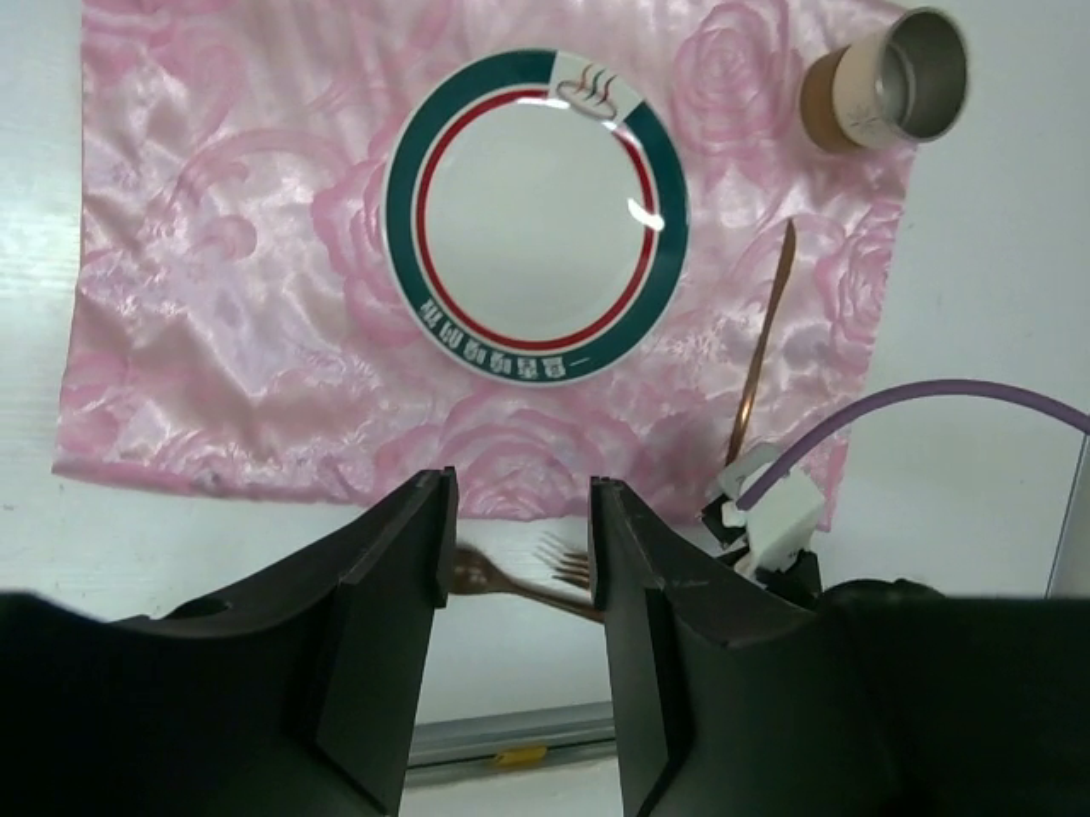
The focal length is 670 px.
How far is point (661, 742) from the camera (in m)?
0.068
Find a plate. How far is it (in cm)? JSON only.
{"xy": [535, 213], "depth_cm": 42.1}
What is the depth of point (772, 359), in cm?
50.3
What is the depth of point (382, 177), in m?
0.384
